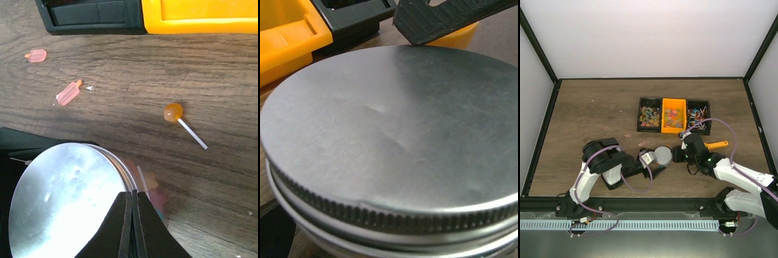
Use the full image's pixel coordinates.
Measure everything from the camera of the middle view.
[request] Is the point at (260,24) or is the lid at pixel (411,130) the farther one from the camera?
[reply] the point at (260,24)
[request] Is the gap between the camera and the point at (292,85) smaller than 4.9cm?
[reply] no
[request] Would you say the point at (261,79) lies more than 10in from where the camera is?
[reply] no
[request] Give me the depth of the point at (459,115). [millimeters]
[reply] about 63mm
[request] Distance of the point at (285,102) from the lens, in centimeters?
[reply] about 7.1cm
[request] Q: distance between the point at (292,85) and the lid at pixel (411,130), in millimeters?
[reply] about 44mm
